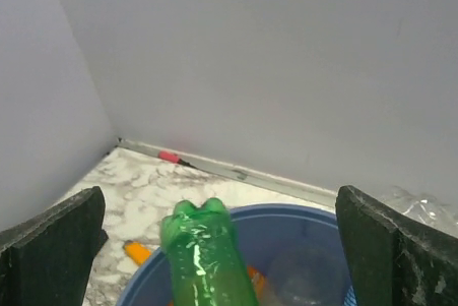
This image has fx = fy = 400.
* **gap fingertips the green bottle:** 15.3 centimeters.
